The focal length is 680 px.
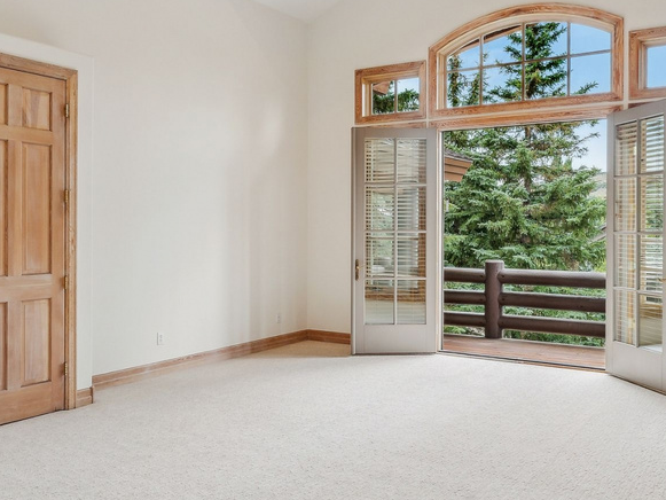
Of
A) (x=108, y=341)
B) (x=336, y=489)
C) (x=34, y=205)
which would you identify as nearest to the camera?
(x=336, y=489)

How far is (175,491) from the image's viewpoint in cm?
320

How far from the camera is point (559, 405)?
4.71 meters

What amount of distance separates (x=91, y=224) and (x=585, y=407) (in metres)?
3.72

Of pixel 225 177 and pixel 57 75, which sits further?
pixel 225 177

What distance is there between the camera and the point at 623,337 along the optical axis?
218 inches

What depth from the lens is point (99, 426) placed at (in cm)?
428

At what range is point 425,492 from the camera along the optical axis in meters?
3.16

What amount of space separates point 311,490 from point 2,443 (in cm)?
192

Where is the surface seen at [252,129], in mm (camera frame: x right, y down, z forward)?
(-786, -1191, 6690)

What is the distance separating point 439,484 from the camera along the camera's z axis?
3.26 m

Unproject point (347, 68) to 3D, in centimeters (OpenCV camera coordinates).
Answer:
(16, -192, 716)

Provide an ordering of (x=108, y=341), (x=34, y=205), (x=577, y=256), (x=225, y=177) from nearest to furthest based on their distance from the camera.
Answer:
(x=34, y=205)
(x=108, y=341)
(x=225, y=177)
(x=577, y=256)

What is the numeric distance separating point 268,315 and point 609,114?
147 inches

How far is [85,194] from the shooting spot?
4.77 m

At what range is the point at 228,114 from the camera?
6393 millimetres

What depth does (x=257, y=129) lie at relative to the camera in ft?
22.1

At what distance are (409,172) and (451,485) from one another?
12.6ft

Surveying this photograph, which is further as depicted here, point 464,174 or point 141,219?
point 464,174

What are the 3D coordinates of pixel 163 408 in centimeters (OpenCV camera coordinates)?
(-114, 107, 465)

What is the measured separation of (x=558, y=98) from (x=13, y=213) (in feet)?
14.7

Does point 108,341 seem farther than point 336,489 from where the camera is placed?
Yes

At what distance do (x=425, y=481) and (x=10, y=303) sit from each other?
2781 mm
